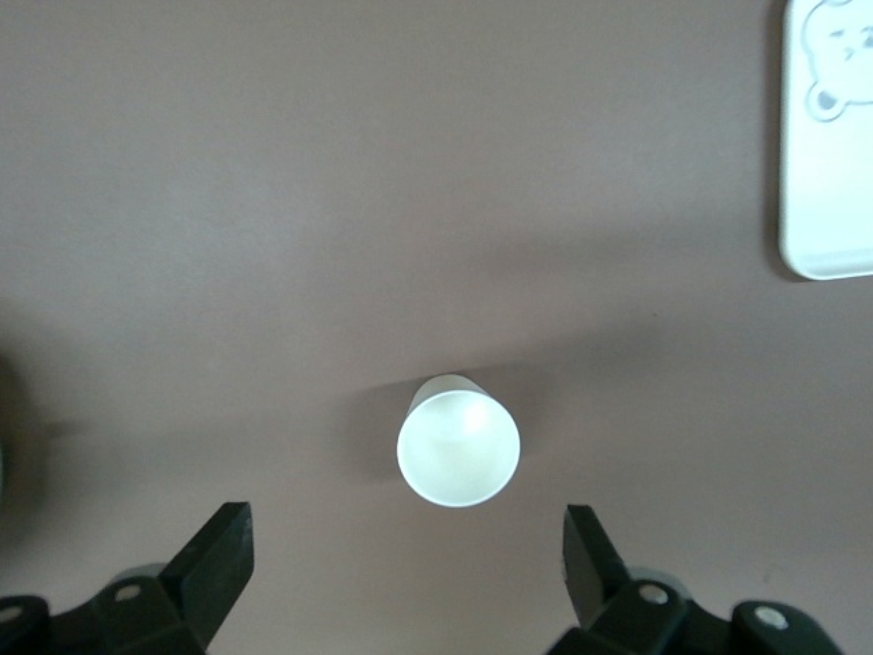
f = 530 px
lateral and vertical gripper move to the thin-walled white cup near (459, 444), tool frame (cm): 2.4 right and 4.5 down
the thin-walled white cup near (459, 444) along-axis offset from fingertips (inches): 9.6
